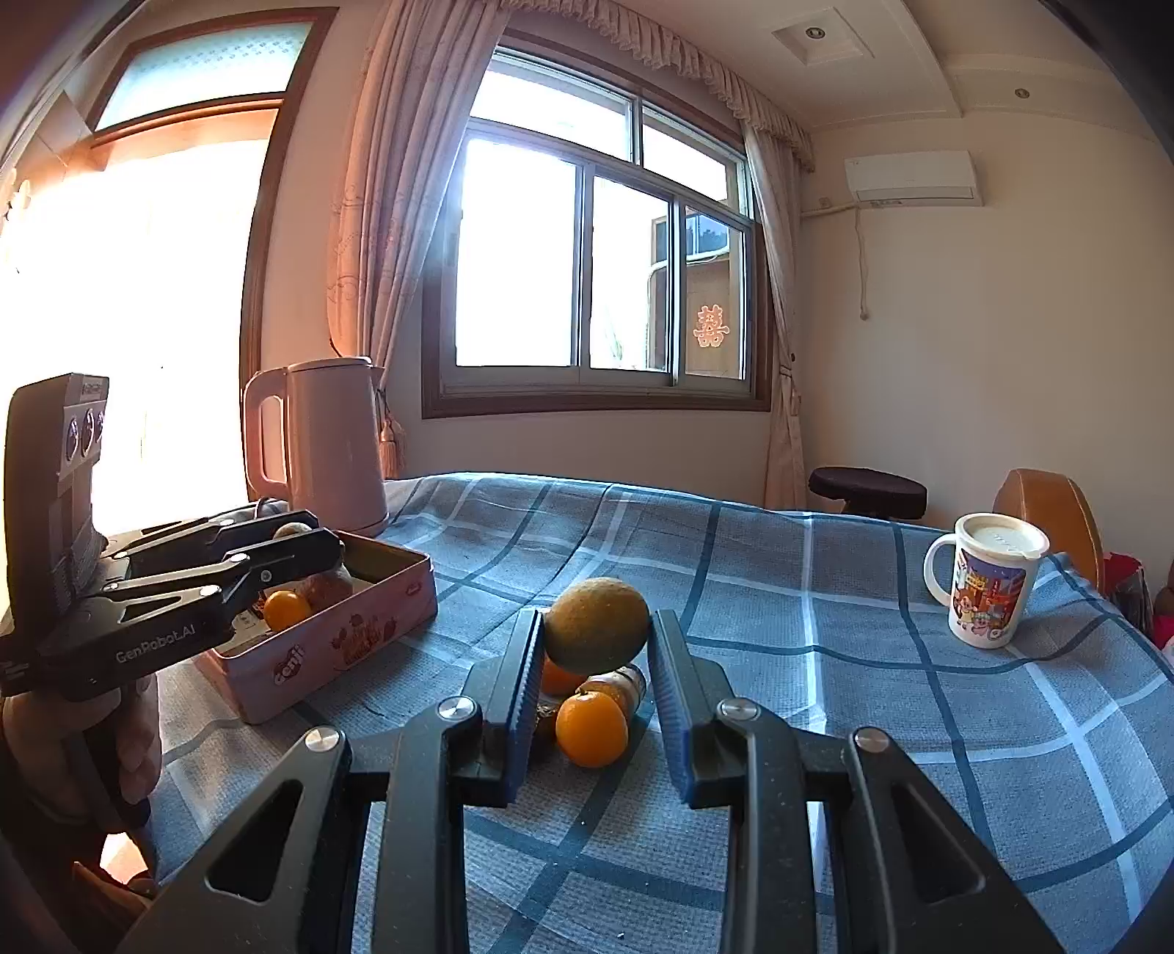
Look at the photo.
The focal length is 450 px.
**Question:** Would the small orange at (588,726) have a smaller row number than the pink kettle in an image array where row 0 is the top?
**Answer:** no

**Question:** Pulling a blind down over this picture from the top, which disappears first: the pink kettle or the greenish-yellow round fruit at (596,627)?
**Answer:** the pink kettle

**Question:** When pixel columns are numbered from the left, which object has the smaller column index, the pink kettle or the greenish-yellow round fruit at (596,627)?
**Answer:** the pink kettle

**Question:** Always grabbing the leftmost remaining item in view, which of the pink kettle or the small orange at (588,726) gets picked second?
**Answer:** the small orange

